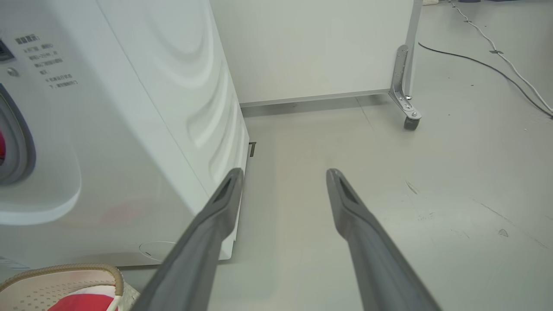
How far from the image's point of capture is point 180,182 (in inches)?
11.32

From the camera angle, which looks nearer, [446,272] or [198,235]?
[198,235]

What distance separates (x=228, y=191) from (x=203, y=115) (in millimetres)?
337

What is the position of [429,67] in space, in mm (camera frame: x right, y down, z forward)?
(764, -507, 1025)

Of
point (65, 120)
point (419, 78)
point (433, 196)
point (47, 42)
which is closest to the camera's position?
point (47, 42)

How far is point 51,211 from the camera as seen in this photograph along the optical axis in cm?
32.0

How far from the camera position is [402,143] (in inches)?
26.17

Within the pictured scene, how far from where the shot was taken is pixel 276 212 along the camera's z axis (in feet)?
1.781

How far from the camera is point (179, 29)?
0.337 metres

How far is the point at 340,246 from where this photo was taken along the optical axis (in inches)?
17.89

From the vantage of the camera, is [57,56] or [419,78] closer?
[57,56]

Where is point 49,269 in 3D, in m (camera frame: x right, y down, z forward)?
(-0.399, 0.177, 0.352)

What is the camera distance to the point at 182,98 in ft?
1.056

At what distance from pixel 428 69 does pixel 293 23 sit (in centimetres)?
79.0

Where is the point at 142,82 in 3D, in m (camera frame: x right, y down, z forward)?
(-0.148, -0.097, 0.234)

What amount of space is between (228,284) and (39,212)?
347 millimetres

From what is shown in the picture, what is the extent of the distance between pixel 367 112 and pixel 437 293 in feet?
2.070

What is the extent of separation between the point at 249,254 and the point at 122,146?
34.1 centimetres

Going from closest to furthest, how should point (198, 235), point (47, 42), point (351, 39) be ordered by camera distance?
point (198, 235) < point (47, 42) < point (351, 39)

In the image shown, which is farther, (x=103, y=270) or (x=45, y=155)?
(x=103, y=270)

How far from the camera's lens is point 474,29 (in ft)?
4.455

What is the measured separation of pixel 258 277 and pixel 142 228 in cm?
23.7

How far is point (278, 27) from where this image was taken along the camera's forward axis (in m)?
0.634
